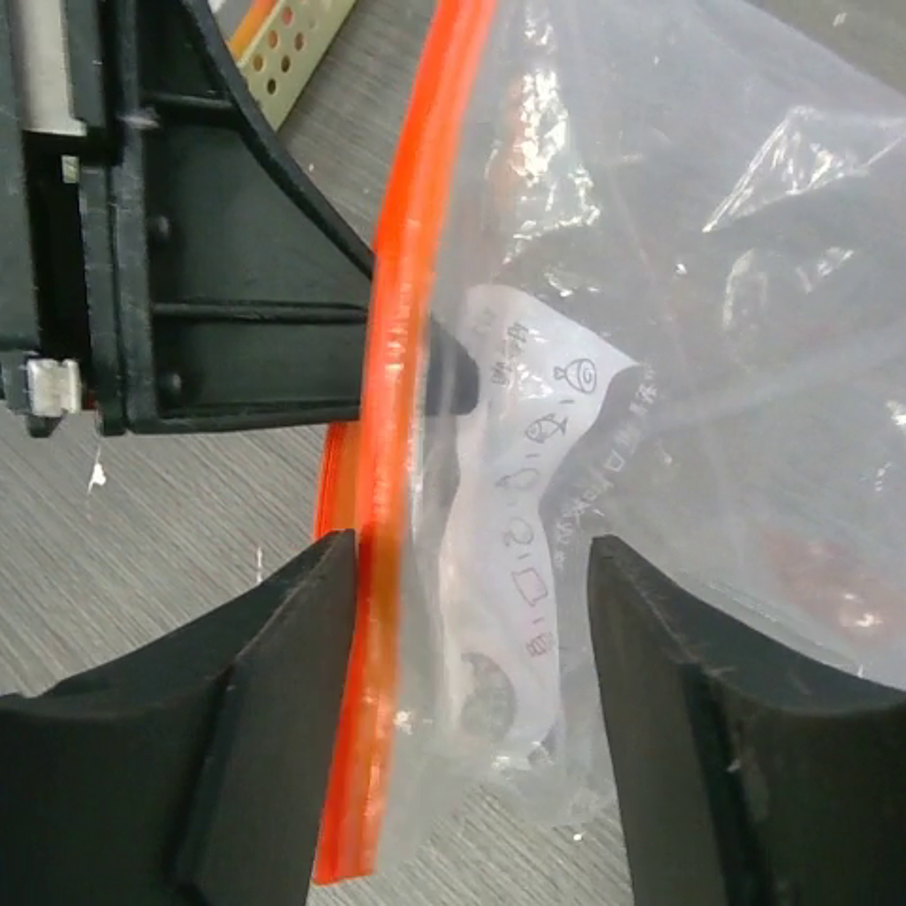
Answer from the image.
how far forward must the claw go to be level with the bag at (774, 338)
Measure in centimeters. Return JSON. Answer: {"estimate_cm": 14.8}
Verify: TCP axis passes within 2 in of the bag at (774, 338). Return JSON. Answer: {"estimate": false}
